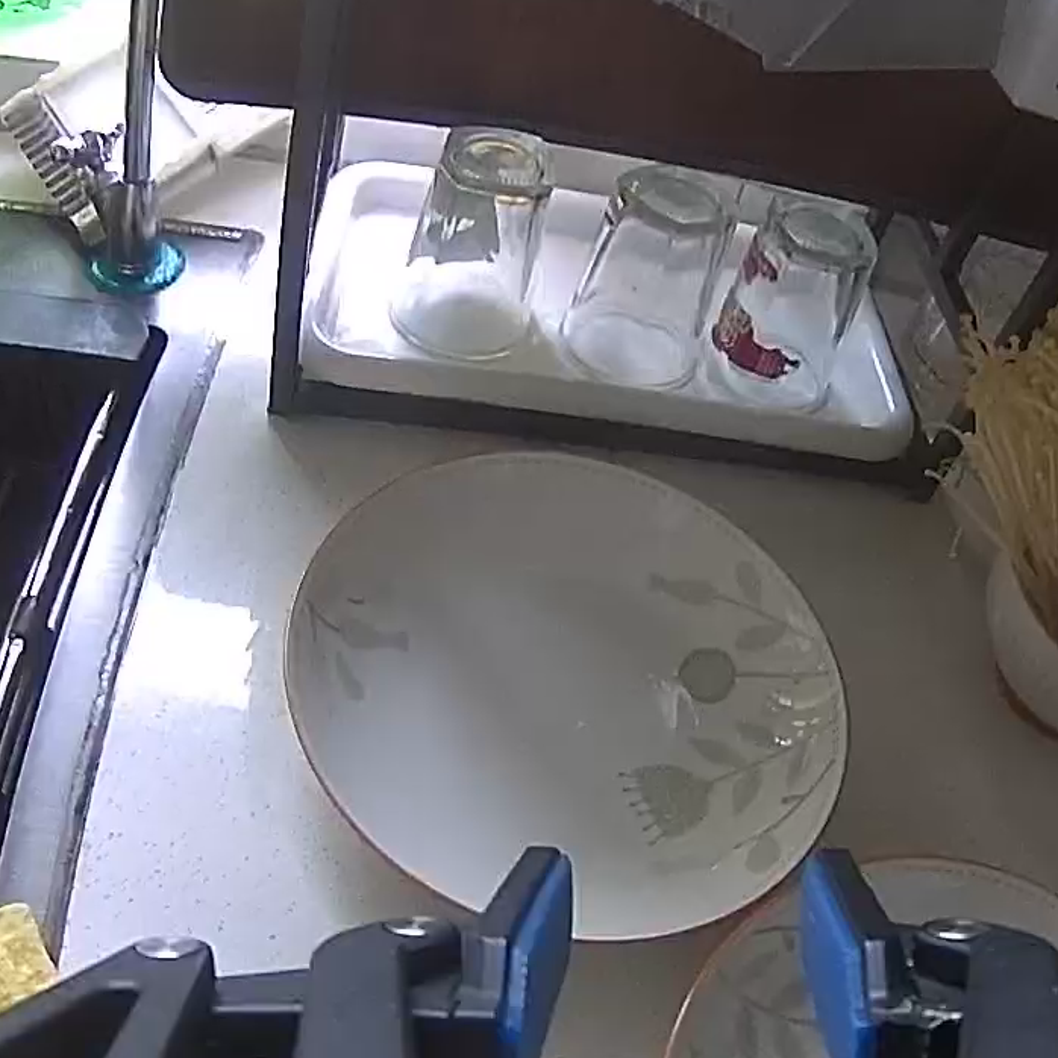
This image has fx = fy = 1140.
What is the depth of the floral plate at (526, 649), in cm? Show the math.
Real size ≈ 18.3 cm
Edge pixels: (291, 614), (843, 772)
Size in the image = sqrt((843 - 291)^2 + (772 - 614)^2) = 574 px
Distance = focal length * real size / size in the image = 1140 * 18.3 / 574 = 36.3 cm
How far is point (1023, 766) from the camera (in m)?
0.437
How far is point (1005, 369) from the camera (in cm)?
41.2
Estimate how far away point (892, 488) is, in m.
0.510
